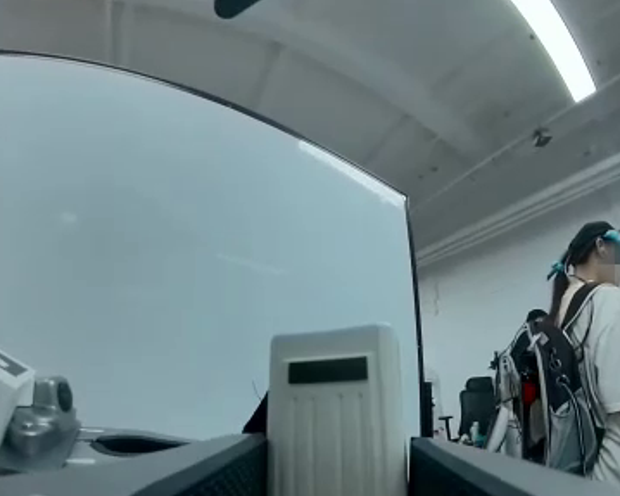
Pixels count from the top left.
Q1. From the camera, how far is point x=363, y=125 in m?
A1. Point x=363, y=125 sits about 2.55 metres away.

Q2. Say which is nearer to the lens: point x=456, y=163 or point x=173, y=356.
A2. That's point x=173, y=356.

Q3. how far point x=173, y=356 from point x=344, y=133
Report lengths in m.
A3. Approximately 2.71 metres.

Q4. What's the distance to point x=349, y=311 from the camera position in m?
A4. 0.66 metres, roughly.

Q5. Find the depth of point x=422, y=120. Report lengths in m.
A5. Depth: 2.32 metres.

